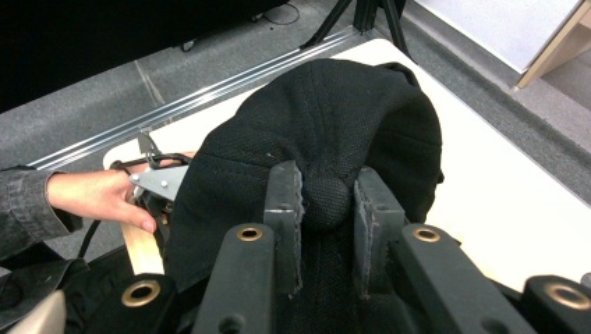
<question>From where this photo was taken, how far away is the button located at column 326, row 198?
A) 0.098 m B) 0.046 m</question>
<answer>A</answer>
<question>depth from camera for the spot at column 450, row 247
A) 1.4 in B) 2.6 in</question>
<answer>B</answer>
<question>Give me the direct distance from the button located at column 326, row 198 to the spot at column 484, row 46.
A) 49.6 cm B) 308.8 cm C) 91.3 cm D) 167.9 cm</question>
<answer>D</answer>
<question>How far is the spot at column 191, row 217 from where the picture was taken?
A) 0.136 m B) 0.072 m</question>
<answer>A</answer>
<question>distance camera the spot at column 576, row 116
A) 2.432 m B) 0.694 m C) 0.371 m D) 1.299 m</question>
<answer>D</answer>
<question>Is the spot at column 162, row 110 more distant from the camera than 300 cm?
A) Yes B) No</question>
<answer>B</answer>
